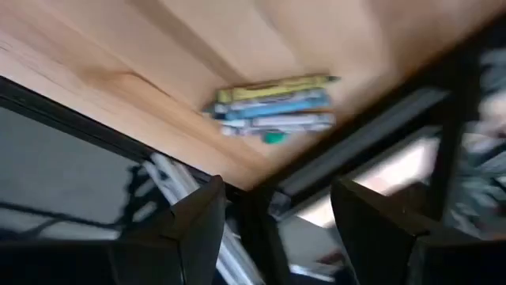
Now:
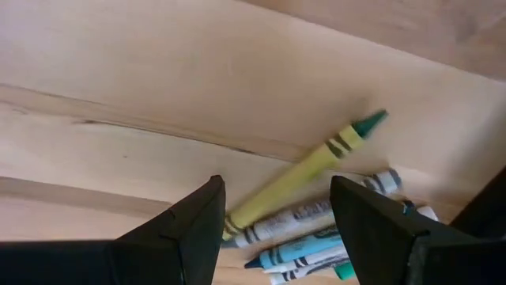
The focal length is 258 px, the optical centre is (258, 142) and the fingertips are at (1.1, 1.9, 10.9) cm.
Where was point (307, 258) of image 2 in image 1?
[254, 120]
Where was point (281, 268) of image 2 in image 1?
[233, 123]
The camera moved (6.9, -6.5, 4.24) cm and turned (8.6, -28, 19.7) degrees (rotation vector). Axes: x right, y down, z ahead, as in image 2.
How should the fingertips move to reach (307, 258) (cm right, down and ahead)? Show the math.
Match in image 1: (254, 120)
Lens distortion: small
Corrected for the turn = (254, 120) rotated by (-8.6, 28, -19.7) degrees = (386, 138)
Disparity in y = 138 - 258 = -120 px
Pixels from centre = 138 - 142 = -4 px
Depth = (focal length * move down - pixels from centre * move ahead) / disparity = (258 * (-6.5) - (-4) * 4.24) / (-120) = (-1677 - (-16.96)) / (-120) = -1660.04 / (-120) = 13.8 cm
Right of the camera = (x - centre x) * depth / focal length = (307 - 258) * 13.8 / 258 = 2.6 cm
Down from the camera = (y - centre y) * depth / focal length = (258 - 142) * 13.8 / 258 = 6.2 cm
From the fingertips = (right, down, depth) - fingertips = (2.6, 6.2, 13.8) - (1.1, 1.9, 10.9) = (1.5, 4.3, 2.9) cm
Between the fingers? no
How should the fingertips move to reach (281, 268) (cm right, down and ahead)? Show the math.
Match in image 1: (233, 123)
Lens distortion: small
Corrected for the turn = (233, 123) rotated by (-8.6, 28, -19.7) degrees = (364, 149)
Disparity in y = 149 - 268 = -119 px
Pixels from centre = 149 - 142 = 7 px
Depth = (focal length * move down - pixels from centre * move ahead) / disparity = (258 * (-6.5) - 7 * 4.24) / (-119) = (-1677 - 29.68) / (-119) = -1706.68 / (-119) = 14.3 cm
Right of the camera = (x - centre x) * depth / focal length = (281 - 258) * 14.3 / 258 = 1.3 cm
Down from the camera = (y - centre y) * depth / focal length = (268 - 142) * 14.3 / 258 = 7.0 cm
From the fingertips = (right, down, depth) - fingertips = (1.3, 7.0, 14.3) - (1.1, 1.9, 10.9) = (0.2, 5.1, 3.4) cm
Between the fingers? no
